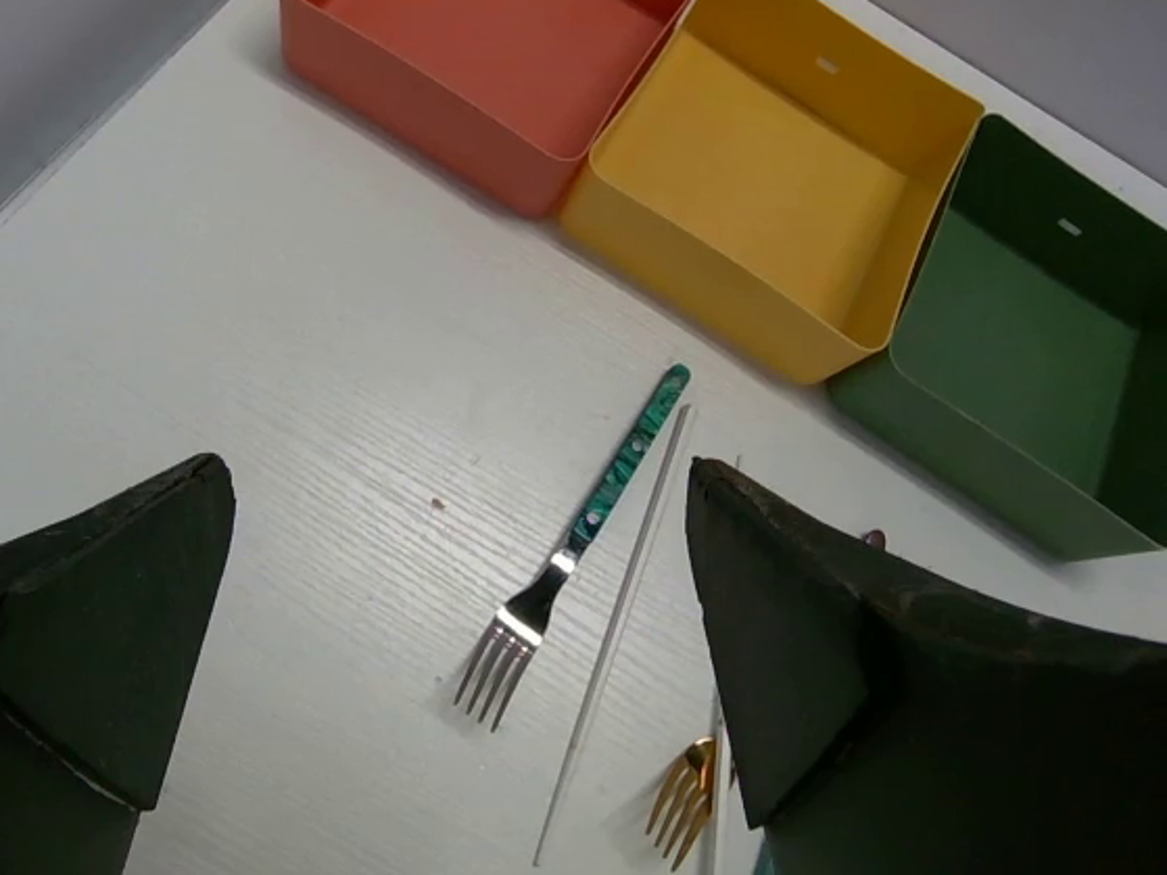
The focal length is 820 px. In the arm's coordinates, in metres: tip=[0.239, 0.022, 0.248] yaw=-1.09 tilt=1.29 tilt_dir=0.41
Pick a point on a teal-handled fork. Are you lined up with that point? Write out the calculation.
Teal-handled fork: pixel (504, 654)
Where the gripper would land if lowered straight down: (335, 621)
Offset right in the image ~ 0.077 m
Offset up in the image ~ -0.012 m
Image right, in the arm's axes = (cos(yaw), sin(yaw)) = (cos(-1.09), sin(-1.09)) = (0.462, -0.887)
Image up, in the arm's axes = (-sin(yaw), cos(yaw)) = (0.887, 0.462)
Move = offset right * image right + offset up * image up = 0.077 * (0.462, -0.887) + (-0.012) * (0.887, 0.462) = (0.025, -0.074) m
Target = tip + move = (0.239, 0.022) + (0.025, -0.074) = (0.264, -0.052) m
Distance to move = sqrt(0.025**2 + (-0.074)**2) = 0.078 m
Lined up (within 0.02 m)? 0.078 >= 0.02, so no
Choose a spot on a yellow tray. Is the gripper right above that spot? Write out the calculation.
Yellow tray: pixel (763, 186)
Where the gripper would land if lowered straight down: (335, 621)
Offset right in the image ~ 0.240 m
Offset up in the image ~ 0.268 m
Image right, in the arm's axes = (cos(yaw), sin(yaw)) = (cos(-1.09), sin(-1.09)) = (0.462, -0.887)
Image up, in the arm's axes = (-sin(yaw), cos(yaw)) = (0.887, 0.462)
Move = offset right * image right + offset up * image up = 0.240 * (0.462, -0.887) + 0.268 * (0.887, 0.462) = (0.349, -0.089) m
Target = tip + move = (0.239, 0.022) + (0.349, -0.089) = (0.588, -0.067) m
Distance to move = sqrt(0.349**2 + (-0.089)**2) = 0.360 m
Lined up (within 0.02 m)? 0.360 >= 0.02, so no
